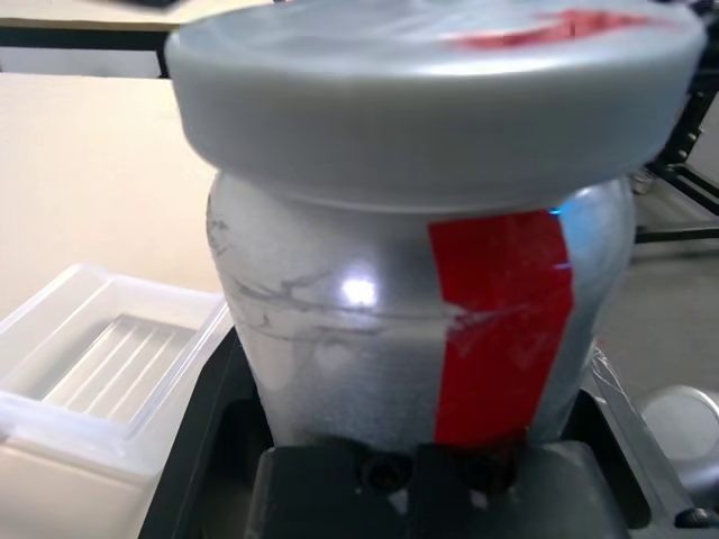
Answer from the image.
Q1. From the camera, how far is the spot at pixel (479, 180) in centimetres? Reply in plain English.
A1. Close to 5.0 cm.

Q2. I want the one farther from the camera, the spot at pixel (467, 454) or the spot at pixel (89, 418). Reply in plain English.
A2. The spot at pixel (89, 418), it's more distant.

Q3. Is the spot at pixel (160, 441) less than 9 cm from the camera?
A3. No

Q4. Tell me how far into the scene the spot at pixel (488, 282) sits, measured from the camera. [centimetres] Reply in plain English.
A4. Roughly 5.6 cm from the viewpoint.

